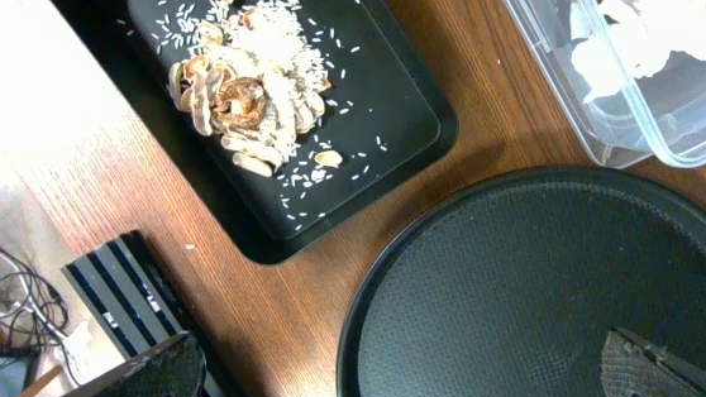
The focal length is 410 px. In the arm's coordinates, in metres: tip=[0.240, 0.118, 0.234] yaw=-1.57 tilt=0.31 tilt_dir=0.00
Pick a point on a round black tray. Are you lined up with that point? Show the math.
Round black tray: at (561, 254)
Where the gripper would land: (405, 203)
Error right in the image: about 0.131 m
Error up in the image: about -0.042 m
Image right, in the arm's axes = (cos(yaw), sin(yaw)) = (cos(-1.57), sin(-1.57)) = (0.001, -1.000)
Image up, in the arm's axes = (-sin(yaw), cos(yaw)) = (1.000, 0.001)
Move = error right * image right + error up * image up = 0.131 * (0.001, -1.000) + (-0.042) * (1.000, 0.001) = (-0.042, -0.131) m
New position = tip + move = (0.240, 0.118) + (-0.042, -0.131) = (0.198, -0.013) m
Length of the move = sqrt((-0.042)^2 + (-0.131)^2) = 0.138 m
Lined up (within 0.02 m)? 0.138 >= 0.02, so no
